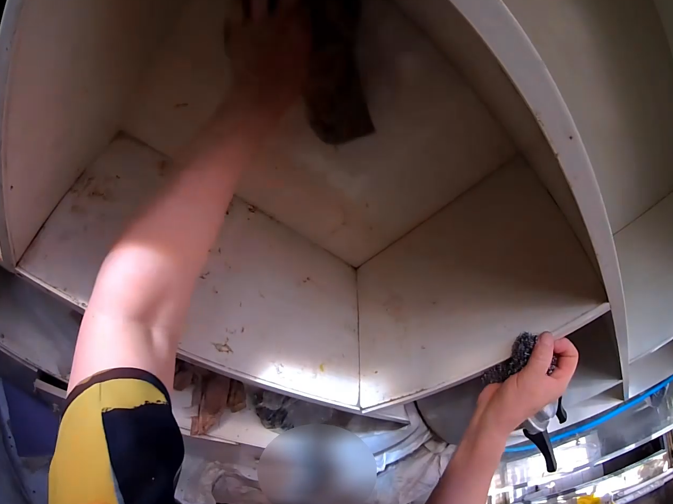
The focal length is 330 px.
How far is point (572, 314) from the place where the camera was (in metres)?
0.261

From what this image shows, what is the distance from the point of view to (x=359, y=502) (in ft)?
2.099

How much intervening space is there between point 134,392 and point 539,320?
364mm

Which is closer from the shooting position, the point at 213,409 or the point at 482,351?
the point at 482,351

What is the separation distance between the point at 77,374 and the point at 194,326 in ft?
0.589

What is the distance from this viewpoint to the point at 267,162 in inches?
17.20

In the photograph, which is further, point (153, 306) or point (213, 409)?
point (213, 409)

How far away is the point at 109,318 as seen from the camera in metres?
0.177

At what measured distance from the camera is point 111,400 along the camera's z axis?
0.453 ft

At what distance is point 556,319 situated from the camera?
0.273 m

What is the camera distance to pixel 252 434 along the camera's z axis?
64.2 cm

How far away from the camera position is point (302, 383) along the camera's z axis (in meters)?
0.387

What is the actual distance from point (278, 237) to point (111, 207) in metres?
0.254

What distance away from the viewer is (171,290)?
0.218 meters

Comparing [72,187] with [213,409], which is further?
[213,409]

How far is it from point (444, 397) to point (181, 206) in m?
0.424

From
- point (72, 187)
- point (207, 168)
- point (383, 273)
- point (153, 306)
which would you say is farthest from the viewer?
point (383, 273)

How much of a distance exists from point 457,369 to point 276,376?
0.213 metres

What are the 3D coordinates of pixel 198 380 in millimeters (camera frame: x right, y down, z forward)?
(-292, 270, 612)

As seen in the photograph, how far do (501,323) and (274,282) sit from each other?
0.979ft

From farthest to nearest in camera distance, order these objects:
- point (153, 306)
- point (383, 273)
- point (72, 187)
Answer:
point (383, 273), point (72, 187), point (153, 306)

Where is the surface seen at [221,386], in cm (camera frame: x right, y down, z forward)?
(-24.3, 28.3, 62.2)

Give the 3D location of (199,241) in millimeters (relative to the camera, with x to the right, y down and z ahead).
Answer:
(-108, -9, 243)
